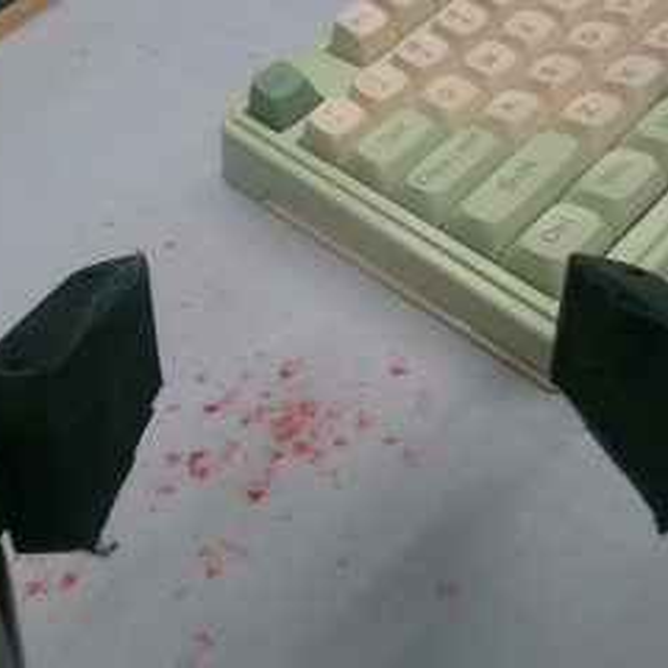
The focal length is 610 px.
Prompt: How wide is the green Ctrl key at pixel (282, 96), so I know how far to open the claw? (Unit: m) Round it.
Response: The span of the green Ctrl key at pixel (282, 96) from edge to edge is 0.02 m.

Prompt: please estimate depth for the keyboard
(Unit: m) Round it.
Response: From the lens, the keyboard is about 0.17 m away.

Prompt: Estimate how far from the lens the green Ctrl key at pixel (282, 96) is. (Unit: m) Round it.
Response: Measured from the camera, the green Ctrl key at pixel (282, 96) is 0.19 m away.

